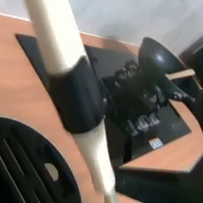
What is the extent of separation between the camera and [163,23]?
1345mm

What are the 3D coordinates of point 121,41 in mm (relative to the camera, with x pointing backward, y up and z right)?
(-1239, 245, 75)

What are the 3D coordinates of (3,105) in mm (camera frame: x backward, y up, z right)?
(-577, -8, -199)

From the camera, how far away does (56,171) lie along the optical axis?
273 millimetres

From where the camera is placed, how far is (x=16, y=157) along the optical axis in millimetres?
247

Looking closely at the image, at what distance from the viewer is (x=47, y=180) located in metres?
0.258

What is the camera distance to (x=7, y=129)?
0.845 feet

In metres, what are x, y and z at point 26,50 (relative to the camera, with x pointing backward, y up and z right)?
(-0.768, 0.135, -0.198)

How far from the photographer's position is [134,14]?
3.713 feet

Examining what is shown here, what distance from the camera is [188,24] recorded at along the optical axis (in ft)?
4.922

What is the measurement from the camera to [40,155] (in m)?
0.270

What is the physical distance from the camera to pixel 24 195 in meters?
0.233
